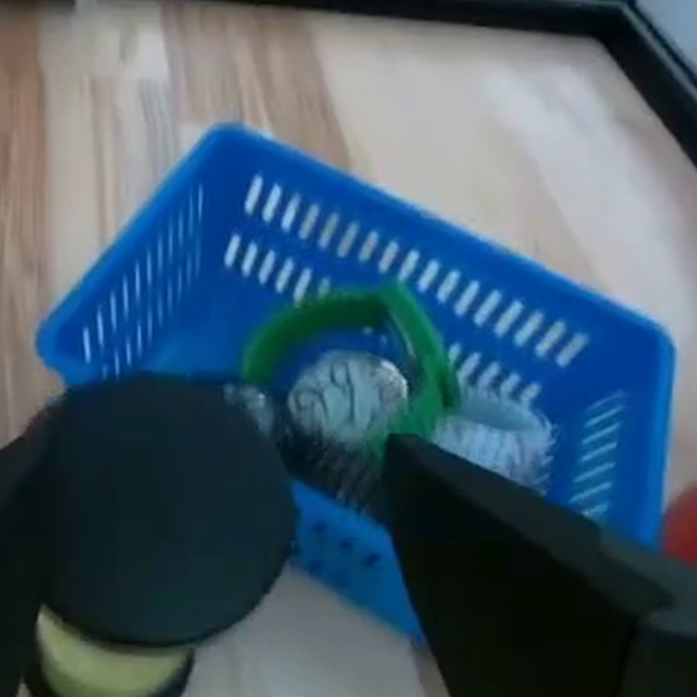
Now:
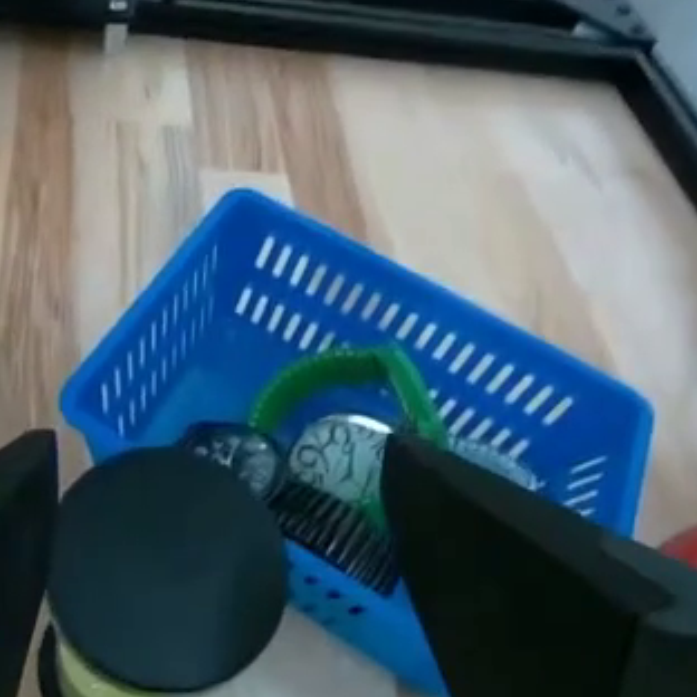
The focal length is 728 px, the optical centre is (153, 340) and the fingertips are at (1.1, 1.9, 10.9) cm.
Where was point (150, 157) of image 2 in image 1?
[127, 113]
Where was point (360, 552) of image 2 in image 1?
[372, 498]
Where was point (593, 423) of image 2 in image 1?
[611, 360]
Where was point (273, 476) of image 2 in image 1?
[272, 423]
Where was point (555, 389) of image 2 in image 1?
[567, 327]
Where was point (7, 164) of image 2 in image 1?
out of view
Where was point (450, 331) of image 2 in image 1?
[453, 269]
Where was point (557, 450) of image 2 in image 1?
[572, 392]
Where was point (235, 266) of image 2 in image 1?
[222, 210]
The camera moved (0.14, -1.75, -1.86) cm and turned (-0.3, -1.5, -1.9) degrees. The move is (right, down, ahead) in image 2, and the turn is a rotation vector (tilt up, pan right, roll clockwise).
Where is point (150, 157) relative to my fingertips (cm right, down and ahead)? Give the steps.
In image 1: (127, 113)
Lens distortion: small
Corrected for the turn = (127, 113) rotated by (0.3, 1.5, 1.9) degrees = (154, 108)
Shift in y = 108 − 157 = -49 px
Pixels from centre = 108 − 340 = -232 px
Depth = (focal length × move down − pixels from centre × move ahead) / shift = (728 × (-1.75) − (-232) × (-1.86)) / (-49) = (-1274 − 431.52) / (-49) = -1705.52 / (-49) = 34.8 cm
Right of the camera = (x − centre x) × depth / focal length = (150 − 153) × 34.8 / 728 = -0.1 cm
Down from the camera = (y − centre y) × depth / focal length = (157 − 340) × 34.8 / 728 = -8.7 cm
From the fingertips = (right, down, depth) − fingertips = (-0.1, -8.7, 34.8) − (1.1, 1.9, 10.9) = (-1.2, -10.6, 23.9) cm
Between the fingers? no
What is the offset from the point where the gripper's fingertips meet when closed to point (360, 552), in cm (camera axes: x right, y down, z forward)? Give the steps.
In image 1: (372, 498)
Lens distortion: small
Corrected for the turn = (372, 498) rotated by (0.3, 1.5, 1.9) degrees = (387, 503)
Shift in y = 503 − 552 = -49 px
Pixels from centre = 503 − 340 = 163 px
Depth = (focal length × move down − pixels from centre × move ahead) / shift = (728 × (-1.75) − 163 × (-1.86)) / (-49) = (-1274 − (-303.18)) / (-49) = -970.82 / (-49) = 19.8 cm
Right of the camera = (x − centre x) × depth / focal length = (360 − 153) × 19.8 / 728 = 5.6 cm
Down from the camera = (y − centre y) × depth / focal length = (552 − 340) × 19.8 / 728 = 5.8 cm
From the fingertips = (right, down, depth) − fingertips = (5.6, 5.8, 19.8) − (1.1, 1.9, 10.9) = (4.5, 3.9, 8.9) cm
Between the fingers? no
